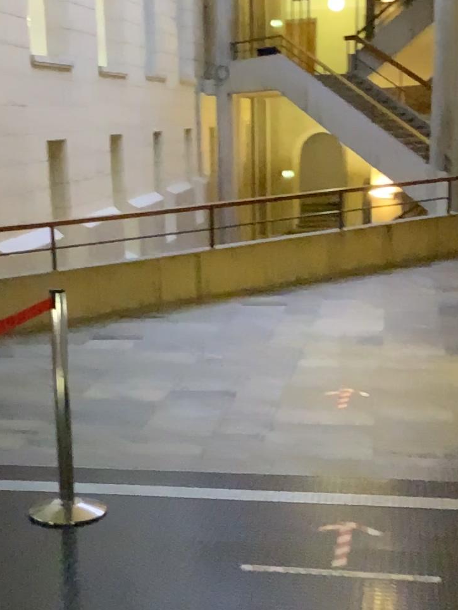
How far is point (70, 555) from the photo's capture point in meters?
3.92

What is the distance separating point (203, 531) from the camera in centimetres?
419

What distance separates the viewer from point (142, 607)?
3407mm

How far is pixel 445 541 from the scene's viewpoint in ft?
13.2

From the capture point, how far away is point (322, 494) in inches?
184

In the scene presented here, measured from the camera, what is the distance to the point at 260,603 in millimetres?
3450
